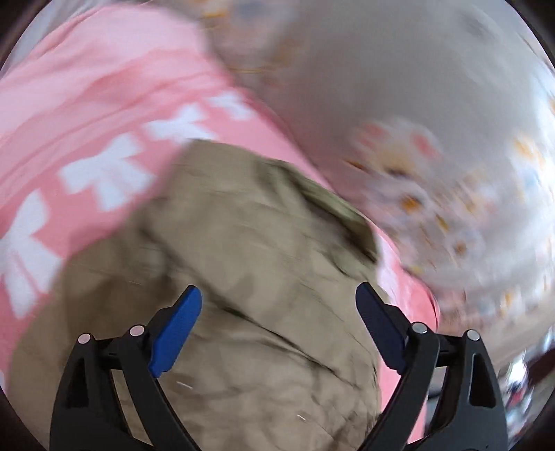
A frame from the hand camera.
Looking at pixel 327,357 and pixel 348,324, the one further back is pixel 348,324.
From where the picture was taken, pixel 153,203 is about one hundred eighty-one millimetres away.
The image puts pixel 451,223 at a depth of four hundred ninety-three millimetres.
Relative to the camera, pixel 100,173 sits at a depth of one hundred seventy millimetres.
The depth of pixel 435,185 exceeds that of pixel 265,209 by one hundred seventeen millimetres.
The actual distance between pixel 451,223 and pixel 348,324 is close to four hundred eighty-one millimetres.
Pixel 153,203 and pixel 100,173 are eighty-four millimetres apart.
